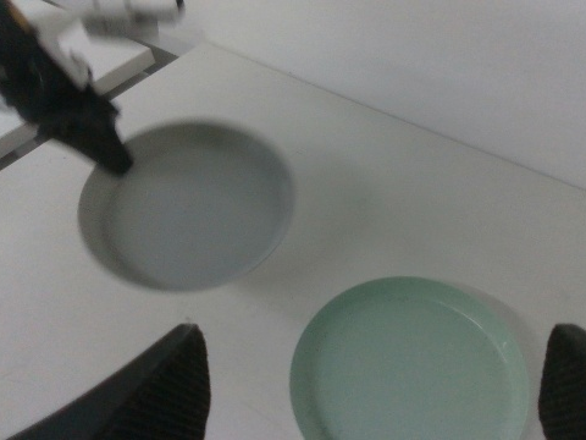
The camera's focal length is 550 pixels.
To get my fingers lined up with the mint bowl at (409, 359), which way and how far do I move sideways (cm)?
Approximately 4.6 centimeters right.
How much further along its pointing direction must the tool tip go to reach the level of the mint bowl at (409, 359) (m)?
Close to 0.295 meters.
